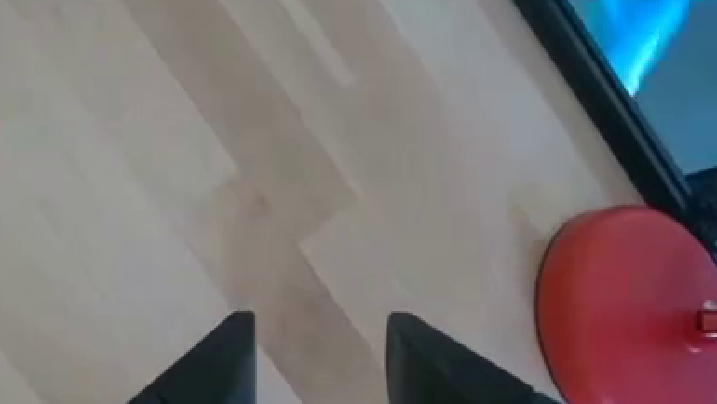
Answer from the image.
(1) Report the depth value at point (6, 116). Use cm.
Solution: Approximately 25.6 centimetres.
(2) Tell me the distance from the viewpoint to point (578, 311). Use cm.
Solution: Approximately 37.2 centimetres.
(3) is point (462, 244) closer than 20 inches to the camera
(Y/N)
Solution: Y.
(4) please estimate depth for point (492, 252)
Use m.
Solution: Approximately 0.383 metres.
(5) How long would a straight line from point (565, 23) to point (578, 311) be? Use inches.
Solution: Approximately 8.1 inches.
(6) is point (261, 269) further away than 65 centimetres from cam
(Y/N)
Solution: N.
